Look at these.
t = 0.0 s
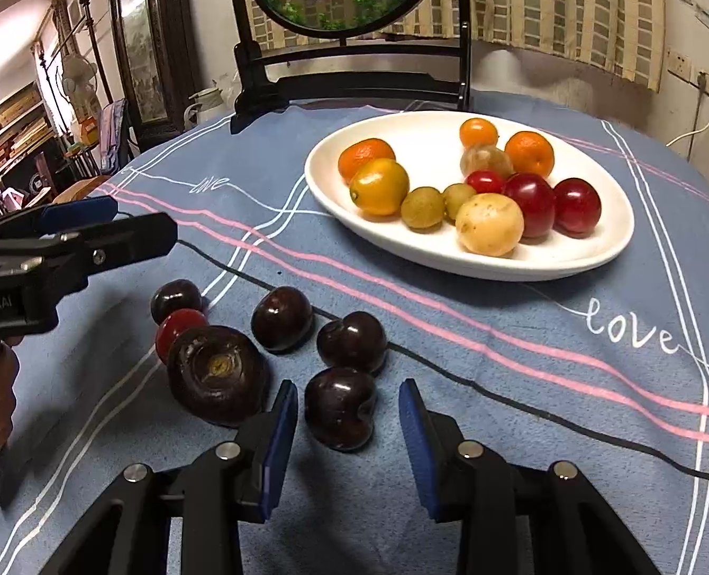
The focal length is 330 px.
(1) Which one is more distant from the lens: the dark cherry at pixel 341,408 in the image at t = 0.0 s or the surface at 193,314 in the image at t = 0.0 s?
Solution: surface at 193,314 in the image at t = 0.0 s
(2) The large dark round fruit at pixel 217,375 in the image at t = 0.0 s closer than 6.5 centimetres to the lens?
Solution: No
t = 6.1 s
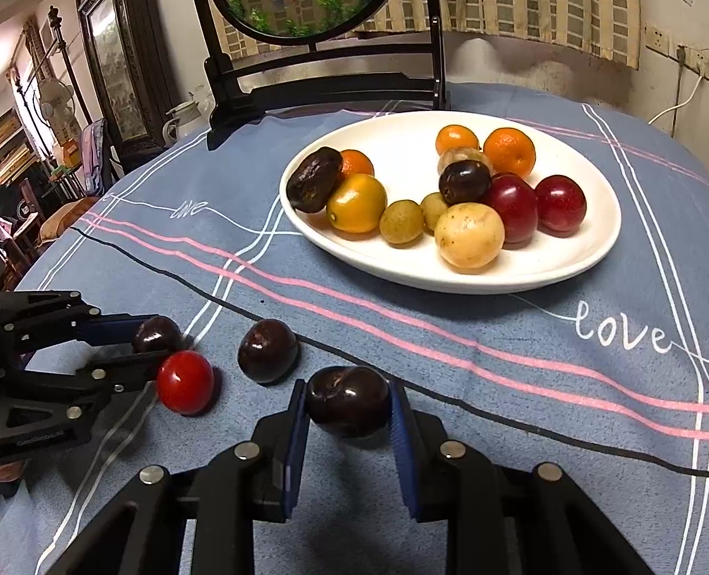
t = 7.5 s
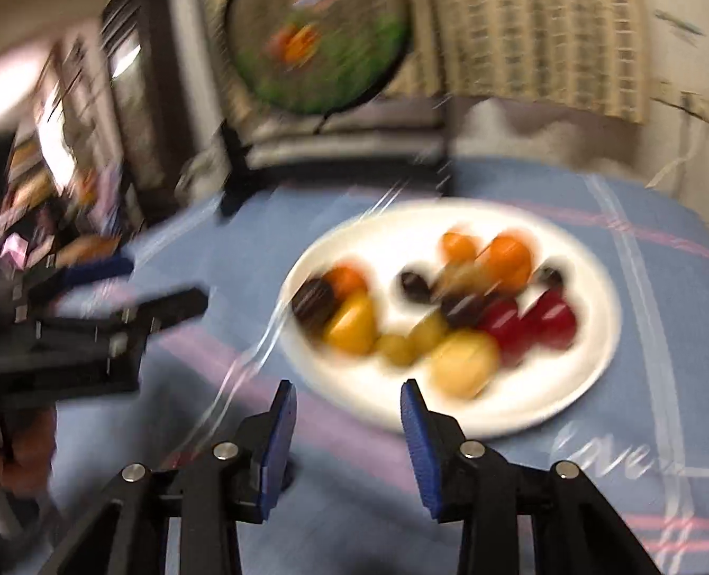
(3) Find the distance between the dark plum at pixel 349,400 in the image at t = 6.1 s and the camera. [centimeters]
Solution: 10.2
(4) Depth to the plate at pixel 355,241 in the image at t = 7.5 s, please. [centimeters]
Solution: 31.2
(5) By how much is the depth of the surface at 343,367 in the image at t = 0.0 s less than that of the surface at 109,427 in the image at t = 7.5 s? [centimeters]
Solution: 6.2
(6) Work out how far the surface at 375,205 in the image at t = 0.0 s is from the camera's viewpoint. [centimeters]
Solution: 19.7
